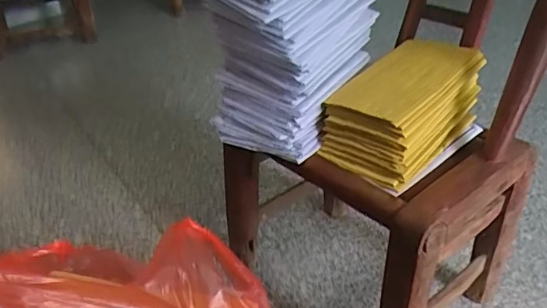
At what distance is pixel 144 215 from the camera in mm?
1084

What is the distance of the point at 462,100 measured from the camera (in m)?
0.69

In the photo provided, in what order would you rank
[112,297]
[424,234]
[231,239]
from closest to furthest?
1. [424,234]
2. [112,297]
3. [231,239]

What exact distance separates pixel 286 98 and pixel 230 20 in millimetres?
124

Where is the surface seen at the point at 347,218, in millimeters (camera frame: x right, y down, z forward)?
(148, 130, 1015)

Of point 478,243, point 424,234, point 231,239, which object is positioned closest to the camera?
point 424,234

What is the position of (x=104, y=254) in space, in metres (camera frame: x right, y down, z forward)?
(-0.279, 0.166, 0.829)

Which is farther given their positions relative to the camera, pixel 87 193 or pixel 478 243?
pixel 87 193

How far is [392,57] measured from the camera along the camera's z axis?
0.75 m

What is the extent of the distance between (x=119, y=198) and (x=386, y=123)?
693mm

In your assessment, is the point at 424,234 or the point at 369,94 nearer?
the point at 424,234

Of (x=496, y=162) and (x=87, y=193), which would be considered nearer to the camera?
(x=496, y=162)

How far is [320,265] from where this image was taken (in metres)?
0.93

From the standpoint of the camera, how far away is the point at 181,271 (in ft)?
2.23

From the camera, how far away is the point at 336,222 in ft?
3.33

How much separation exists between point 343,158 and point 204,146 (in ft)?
2.26

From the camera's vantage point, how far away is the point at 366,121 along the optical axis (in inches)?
25.41

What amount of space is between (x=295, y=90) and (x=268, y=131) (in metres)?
0.08

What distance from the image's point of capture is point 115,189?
1108 mm

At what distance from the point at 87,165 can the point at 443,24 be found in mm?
926

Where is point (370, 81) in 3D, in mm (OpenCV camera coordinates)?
(136, -101, 701)

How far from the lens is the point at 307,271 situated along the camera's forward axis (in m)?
0.93

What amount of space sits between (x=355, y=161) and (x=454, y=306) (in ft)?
1.18
